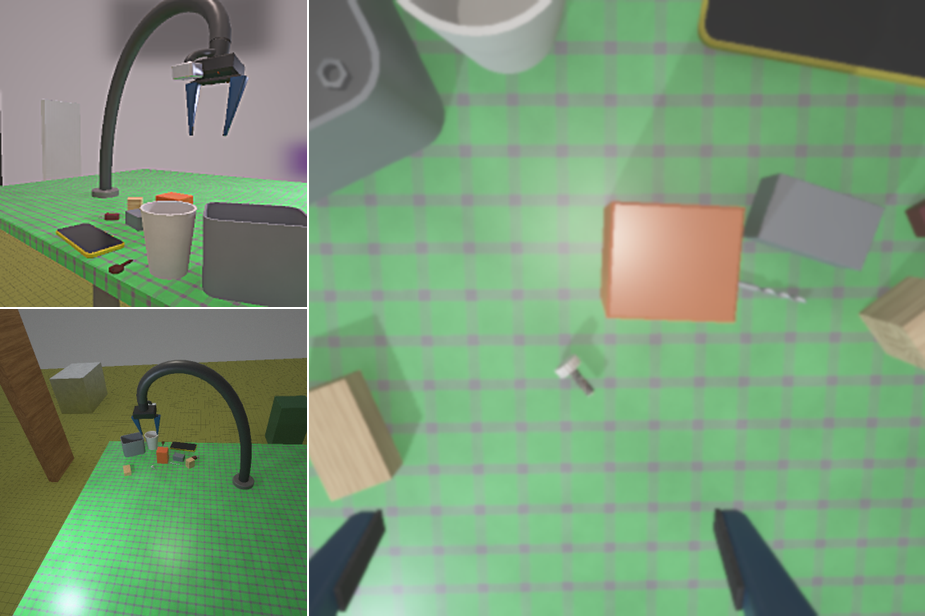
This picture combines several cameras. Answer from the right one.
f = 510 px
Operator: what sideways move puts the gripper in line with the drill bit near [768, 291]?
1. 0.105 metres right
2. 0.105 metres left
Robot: 1
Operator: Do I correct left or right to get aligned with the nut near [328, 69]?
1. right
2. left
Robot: 2
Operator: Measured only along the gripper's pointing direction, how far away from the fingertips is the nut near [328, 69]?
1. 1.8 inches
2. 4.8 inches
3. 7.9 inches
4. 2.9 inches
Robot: 3
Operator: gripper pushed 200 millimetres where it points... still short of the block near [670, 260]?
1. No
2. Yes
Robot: 1
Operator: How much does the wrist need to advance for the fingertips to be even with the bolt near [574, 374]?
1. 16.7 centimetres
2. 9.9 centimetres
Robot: 1
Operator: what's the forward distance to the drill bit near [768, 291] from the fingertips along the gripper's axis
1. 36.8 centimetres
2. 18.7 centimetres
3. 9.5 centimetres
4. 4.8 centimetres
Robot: 2
